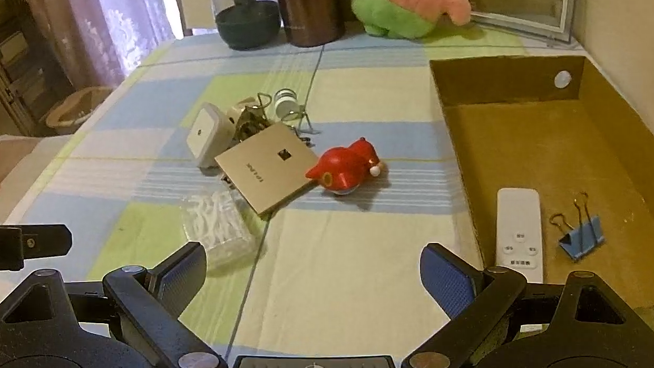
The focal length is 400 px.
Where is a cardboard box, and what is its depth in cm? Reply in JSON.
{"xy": [518, 130], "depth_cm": 40.6}
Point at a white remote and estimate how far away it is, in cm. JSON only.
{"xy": [518, 225], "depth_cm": 28.5}
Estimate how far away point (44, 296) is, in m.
0.069
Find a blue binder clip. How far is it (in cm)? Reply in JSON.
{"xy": [579, 240], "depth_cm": 26.4}
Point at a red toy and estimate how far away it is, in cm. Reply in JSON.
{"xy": [342, 168], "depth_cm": 35.7}
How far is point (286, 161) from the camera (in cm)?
40.8
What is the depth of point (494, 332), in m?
0.067
